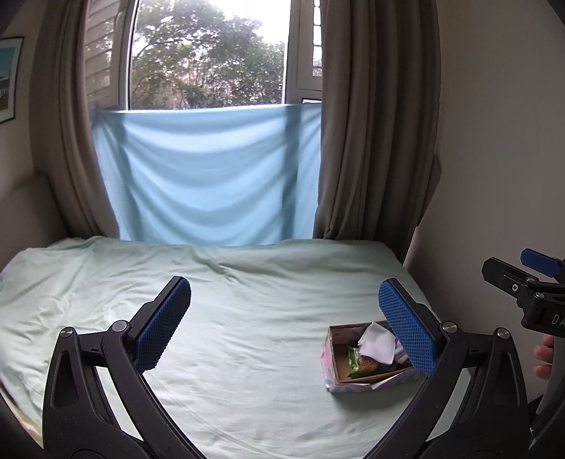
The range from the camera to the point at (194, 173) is 104.2 cm.
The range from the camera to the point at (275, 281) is 83.2 cm.
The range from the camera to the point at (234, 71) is 85.2 cm.
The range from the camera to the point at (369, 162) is 89.6 cm.
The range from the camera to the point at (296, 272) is 86.4 cm.
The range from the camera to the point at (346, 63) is 64.4 cm.
